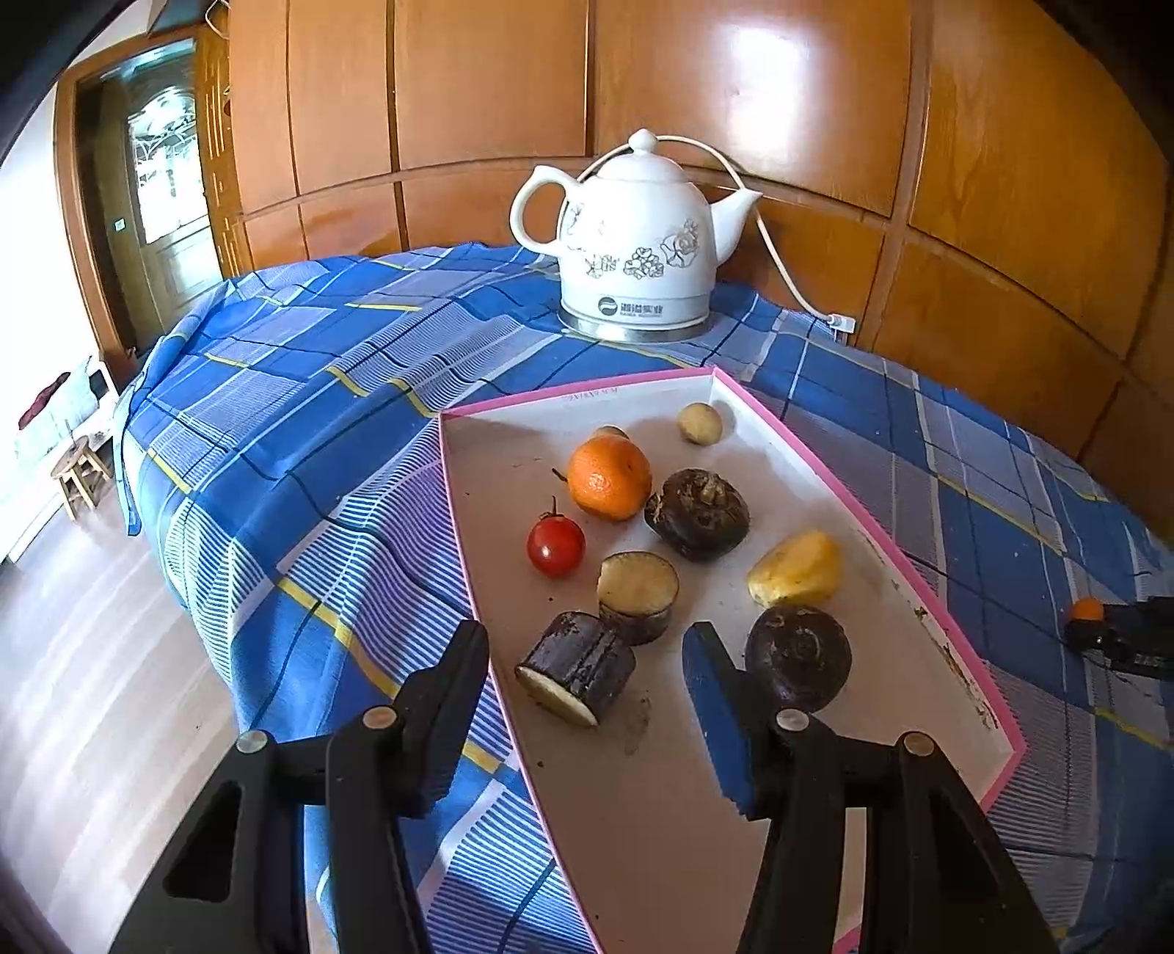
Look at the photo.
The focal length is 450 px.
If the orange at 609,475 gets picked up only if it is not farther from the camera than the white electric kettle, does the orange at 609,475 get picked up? yes
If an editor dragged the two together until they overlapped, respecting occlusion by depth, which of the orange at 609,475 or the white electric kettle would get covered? the white electric kettle
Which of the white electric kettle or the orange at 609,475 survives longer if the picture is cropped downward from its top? the orange
